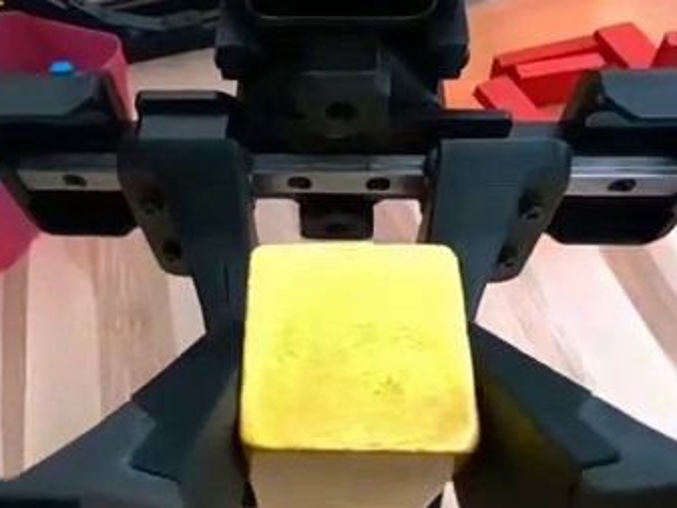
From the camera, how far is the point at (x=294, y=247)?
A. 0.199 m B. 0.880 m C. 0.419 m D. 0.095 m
D.
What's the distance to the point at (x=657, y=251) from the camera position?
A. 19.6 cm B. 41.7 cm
B.
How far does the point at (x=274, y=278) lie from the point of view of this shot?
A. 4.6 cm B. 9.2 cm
B.
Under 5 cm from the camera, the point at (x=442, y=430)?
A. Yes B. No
B.
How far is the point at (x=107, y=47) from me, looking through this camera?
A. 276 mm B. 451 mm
B.
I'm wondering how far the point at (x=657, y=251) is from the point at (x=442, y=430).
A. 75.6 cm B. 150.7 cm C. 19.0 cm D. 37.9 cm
D.
